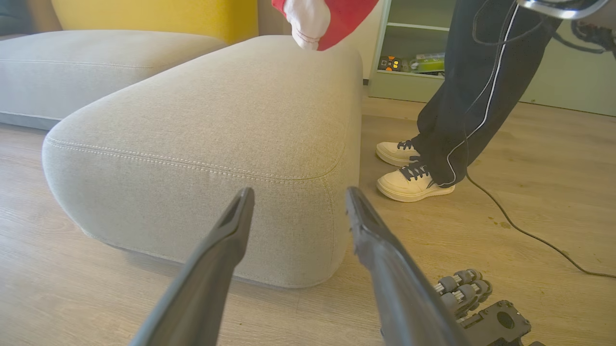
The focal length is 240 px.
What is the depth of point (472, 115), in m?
0.569
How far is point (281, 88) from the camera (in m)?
0.489
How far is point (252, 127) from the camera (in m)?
0.374
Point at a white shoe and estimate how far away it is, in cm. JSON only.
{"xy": [407, 185], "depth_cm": 78.8}
